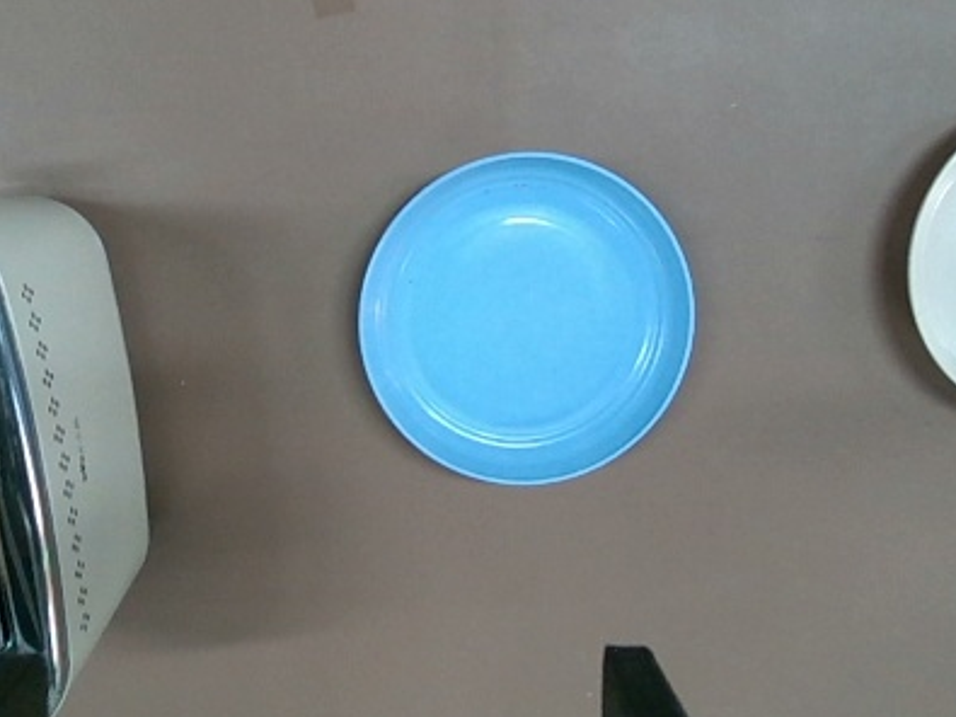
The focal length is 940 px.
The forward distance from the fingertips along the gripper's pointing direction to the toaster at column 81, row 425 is 29.6 centimetres.
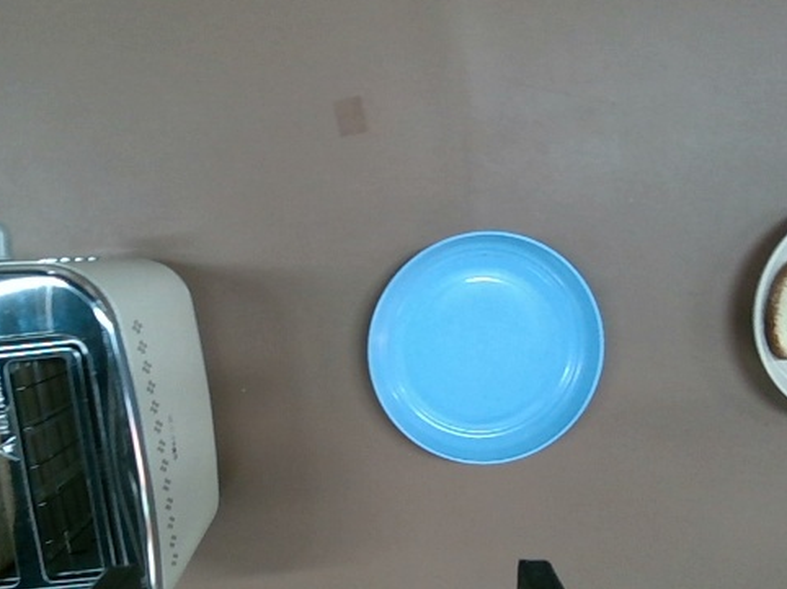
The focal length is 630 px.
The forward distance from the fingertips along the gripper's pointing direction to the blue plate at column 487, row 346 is 38.7 centimetres.
